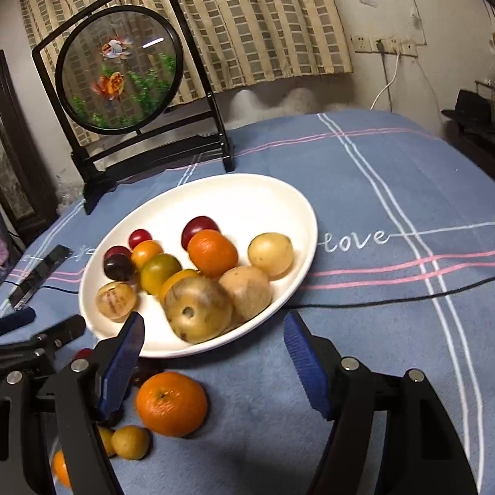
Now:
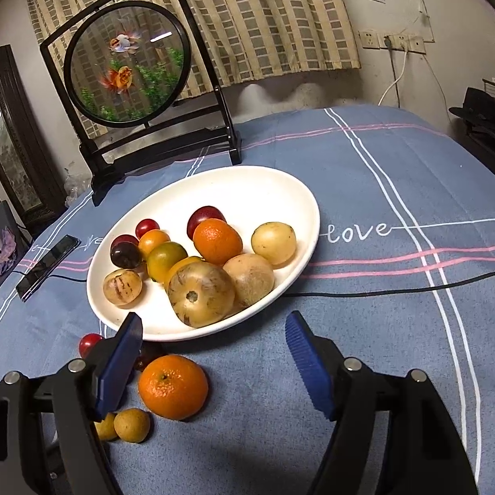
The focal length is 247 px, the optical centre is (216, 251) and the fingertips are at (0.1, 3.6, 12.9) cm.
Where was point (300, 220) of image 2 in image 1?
[296, 230]
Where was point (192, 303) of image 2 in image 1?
[188, 319]
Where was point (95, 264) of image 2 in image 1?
[87, 276]
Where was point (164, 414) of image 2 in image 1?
[163, 432]
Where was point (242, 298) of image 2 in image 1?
[240, 312]
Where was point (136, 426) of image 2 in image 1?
[135, 444]
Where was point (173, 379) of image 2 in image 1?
[172, 397]
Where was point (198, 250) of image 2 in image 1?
[193, 262]
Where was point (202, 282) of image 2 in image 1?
[198, 298]
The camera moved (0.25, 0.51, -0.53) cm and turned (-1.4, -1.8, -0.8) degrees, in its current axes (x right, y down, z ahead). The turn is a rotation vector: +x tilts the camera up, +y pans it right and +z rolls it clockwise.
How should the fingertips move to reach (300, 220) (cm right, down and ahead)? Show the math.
Same point in image 1: (296, 230)
Lens distortion: small
Corrected for the turn = (296, 230) rotated by (1.4, 1.8, 0.8) degrees = (305, 225)
Disparity in x = 305 - 300 = 5 px, too small to triangulate
Depth by eye ≈ 22.4 cm
Right of the camera ≈ 8.0 cm
Down from the camera ≈ -3.0 cm
From the fingertips = (right, down, depth) - fingertips = (8.0, -3.0, 22.4) - (0.1, 3.6, 12.9) = (7.9, -6.6, 9.5) cm
Is that point where the fingertips would close? no
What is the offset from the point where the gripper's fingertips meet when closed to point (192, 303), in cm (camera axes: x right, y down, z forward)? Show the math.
Same point in image 1: (188, 319)
Lens distortion: small
Corrected for the turn = (188, 319) rotated by (1.4, 1.8, 0.8) degrees = (195, 312)
Disparity in y = 312 - 303 = 9 px, too small to triangulate
Depth by eye ≈ 15.6 cm
Right of the camera = (x - centre x) * depth / focal length = (192 - 216) * 15.6 / 247 = -1.5 cm
Down from the camera = (y - centre y) * depth / focal length = (303 - 251) * 15.6 / 247 = 3.3 cm
From the fingertips = (right, down, depth) - fingertips = (-1.5, 3.3, 15.6) - (0.1, 3.6, 12.9) = (-1.6, -0.3, 2.7) cm
Is that point where the fingertips would close? no
